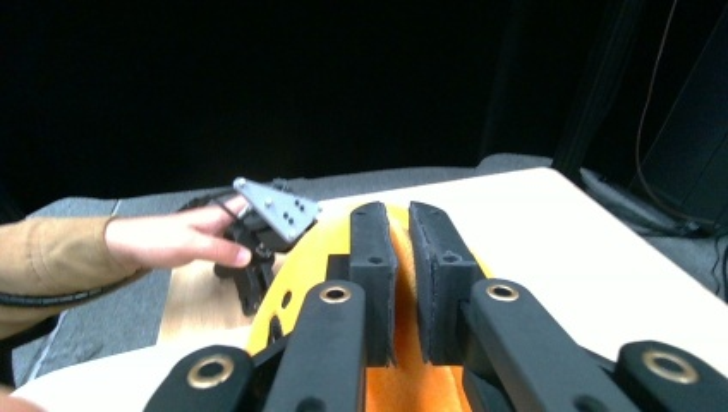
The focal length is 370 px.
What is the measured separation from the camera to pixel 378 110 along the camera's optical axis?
1271 millimetres

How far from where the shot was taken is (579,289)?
0.42 metres

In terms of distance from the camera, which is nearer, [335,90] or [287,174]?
[335,90]

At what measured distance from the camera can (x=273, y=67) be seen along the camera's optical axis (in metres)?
1.11

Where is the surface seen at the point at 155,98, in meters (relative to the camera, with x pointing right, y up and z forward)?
(-0.607, 0.312, 1.083)

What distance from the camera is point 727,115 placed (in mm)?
1189

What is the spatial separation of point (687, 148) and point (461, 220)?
1296 millimetres

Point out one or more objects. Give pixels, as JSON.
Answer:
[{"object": "orange plush", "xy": [321, 249]}]

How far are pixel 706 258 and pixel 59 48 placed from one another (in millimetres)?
2168

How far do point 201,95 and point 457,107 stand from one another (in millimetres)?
852

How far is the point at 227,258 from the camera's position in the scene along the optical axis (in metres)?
0.34

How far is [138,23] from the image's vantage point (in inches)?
38.16

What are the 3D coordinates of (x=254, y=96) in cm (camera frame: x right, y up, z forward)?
(-33.3, 33.4, 114.5)

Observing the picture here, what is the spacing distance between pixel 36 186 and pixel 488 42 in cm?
151.3

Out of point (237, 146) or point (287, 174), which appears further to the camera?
point (287, 174)

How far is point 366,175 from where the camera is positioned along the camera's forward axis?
146.1 cm

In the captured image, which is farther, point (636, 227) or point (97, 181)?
point (636, 227)

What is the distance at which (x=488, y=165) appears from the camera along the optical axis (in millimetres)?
1606
